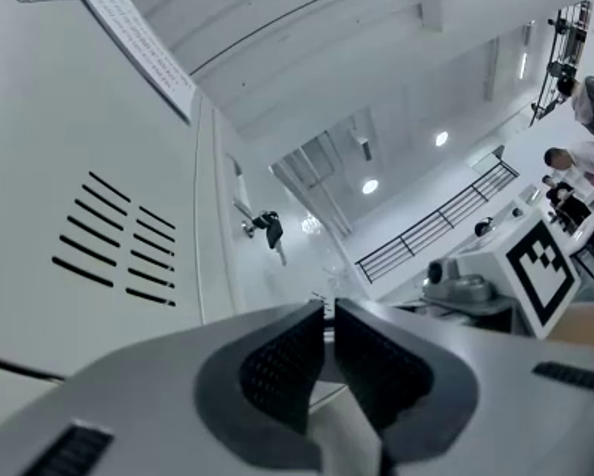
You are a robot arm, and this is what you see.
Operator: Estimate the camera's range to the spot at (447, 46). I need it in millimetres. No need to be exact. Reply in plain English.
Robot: Around 1047 mm.
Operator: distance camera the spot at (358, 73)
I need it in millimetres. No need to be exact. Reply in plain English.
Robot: I'd say 1144 mm.
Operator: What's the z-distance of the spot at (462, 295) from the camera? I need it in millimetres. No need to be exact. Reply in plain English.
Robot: It's 138 mm away.
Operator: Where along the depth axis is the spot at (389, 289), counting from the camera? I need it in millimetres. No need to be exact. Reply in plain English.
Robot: Depth: 4830 mm.
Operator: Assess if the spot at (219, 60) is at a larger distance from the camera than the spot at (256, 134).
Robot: no
